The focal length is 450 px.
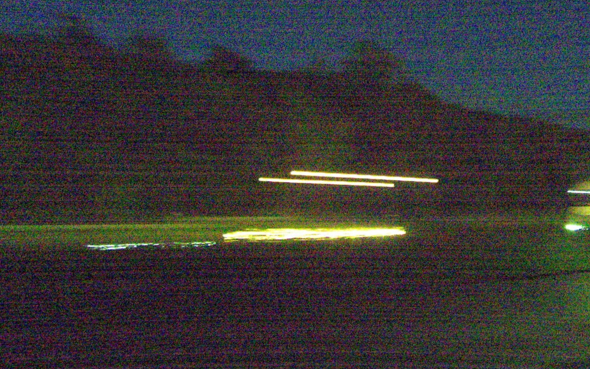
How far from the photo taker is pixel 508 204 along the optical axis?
34.1ft

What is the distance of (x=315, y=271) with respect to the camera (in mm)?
3504

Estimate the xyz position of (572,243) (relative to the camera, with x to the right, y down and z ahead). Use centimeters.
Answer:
(325, 66, 505)

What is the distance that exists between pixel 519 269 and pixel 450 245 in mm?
777

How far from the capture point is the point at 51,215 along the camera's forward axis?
22.0 metres

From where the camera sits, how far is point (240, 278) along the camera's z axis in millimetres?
3076

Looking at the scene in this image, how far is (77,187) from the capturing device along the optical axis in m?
23.2

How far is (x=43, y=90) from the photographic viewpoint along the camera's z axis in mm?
32486

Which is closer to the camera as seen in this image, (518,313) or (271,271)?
(271,271)

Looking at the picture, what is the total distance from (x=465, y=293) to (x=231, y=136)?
25.1 meters

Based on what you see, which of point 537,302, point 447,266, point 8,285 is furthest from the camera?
point 537,302

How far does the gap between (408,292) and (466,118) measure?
64.9 meters

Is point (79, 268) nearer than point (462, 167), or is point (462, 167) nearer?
point (79, 268)

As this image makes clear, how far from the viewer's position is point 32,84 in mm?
33170

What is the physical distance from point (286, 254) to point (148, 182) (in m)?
22.2

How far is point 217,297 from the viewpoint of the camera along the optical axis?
10.1 ft

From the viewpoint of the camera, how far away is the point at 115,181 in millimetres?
22932

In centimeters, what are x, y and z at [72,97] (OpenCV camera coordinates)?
(-1605, -601, 3422)

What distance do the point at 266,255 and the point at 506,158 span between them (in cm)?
4539

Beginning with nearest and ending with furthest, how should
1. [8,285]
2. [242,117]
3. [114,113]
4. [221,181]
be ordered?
[8,285], [221,181], [242,117], [114,113]

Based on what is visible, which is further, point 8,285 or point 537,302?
point 537,302

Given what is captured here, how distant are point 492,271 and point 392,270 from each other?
1225 millimetres

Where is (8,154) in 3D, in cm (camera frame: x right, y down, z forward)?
(-1295, -126, 2159)
